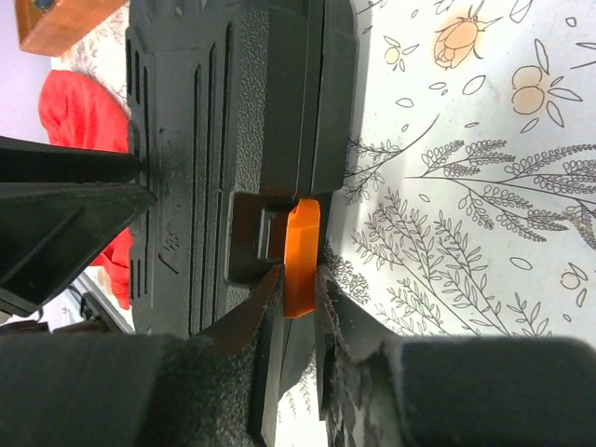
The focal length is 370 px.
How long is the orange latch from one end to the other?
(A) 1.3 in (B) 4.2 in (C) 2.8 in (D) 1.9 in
(D)
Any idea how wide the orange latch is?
0.5 in
